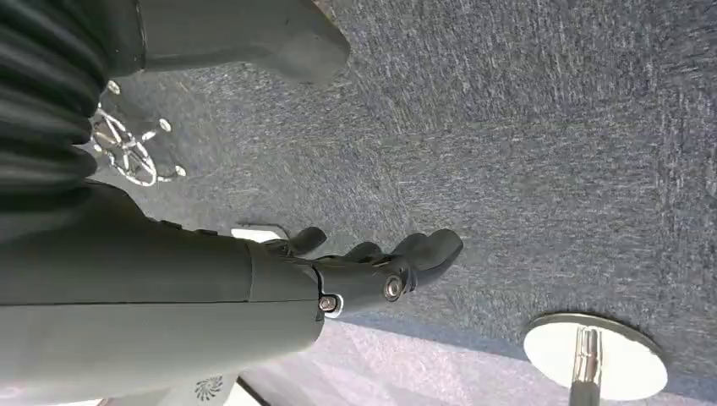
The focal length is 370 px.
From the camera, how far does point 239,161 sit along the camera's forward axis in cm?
111.2

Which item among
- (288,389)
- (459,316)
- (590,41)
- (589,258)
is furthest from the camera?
(288,389)

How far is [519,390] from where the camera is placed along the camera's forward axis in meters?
1.23

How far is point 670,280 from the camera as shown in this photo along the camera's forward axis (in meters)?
0.70

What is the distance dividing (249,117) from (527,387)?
121.1cm

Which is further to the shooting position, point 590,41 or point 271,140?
point 271,140

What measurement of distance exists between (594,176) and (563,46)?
0.24m

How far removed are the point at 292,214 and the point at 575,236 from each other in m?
0.78

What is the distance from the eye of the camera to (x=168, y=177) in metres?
1.35

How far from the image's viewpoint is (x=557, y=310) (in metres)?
0.90

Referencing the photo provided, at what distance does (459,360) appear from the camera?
127.0 cm

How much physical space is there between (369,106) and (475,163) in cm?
24.7

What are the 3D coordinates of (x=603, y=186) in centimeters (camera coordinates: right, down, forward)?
(43.4, -3.4, 64.4)

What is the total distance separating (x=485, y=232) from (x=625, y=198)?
0.28 m

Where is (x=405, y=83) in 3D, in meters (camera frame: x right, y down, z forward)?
(0.088, -0.231, 0.691)

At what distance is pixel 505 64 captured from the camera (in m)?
0.59

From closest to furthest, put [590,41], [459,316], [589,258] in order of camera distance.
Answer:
[590,41] → [589,258] → [459,316]

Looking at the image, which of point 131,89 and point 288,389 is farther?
point 288,389

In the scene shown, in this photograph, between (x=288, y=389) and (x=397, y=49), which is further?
(x=288, y=389)

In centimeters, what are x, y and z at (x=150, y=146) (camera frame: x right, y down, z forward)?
(-74.2, -21.0, 129.7)

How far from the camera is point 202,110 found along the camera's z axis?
3.378 ft

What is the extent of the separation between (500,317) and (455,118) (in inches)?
24.14

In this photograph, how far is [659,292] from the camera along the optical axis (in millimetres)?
733
